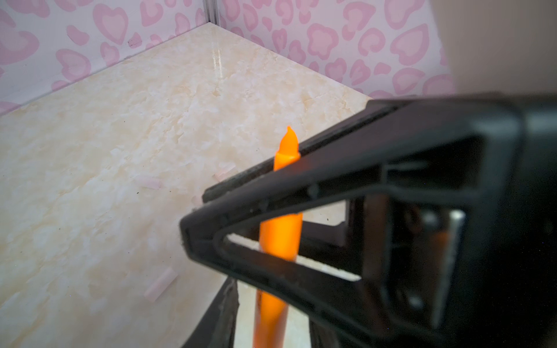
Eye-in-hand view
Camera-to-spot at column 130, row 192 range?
29.8cm
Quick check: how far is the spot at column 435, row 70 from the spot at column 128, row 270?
67.4cm
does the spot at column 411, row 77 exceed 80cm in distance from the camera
nope
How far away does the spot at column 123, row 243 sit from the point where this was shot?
26.0cm
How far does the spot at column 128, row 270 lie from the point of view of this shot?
24.5cm
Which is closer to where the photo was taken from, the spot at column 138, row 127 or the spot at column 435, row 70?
the spot at column 138, row 127
